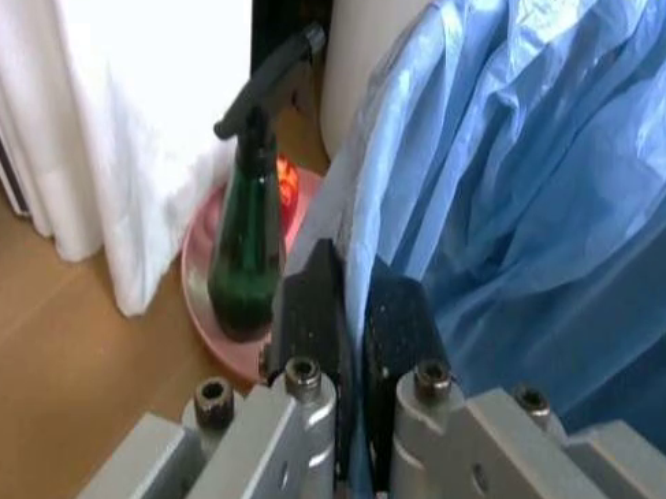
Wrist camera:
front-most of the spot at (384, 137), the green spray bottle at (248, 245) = spot at (384, 137)
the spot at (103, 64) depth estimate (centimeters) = 29.6
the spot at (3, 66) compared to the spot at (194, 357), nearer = spot at (3, 66)
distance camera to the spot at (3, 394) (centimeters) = 37.9
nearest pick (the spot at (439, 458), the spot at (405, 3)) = spot at (439, 458)
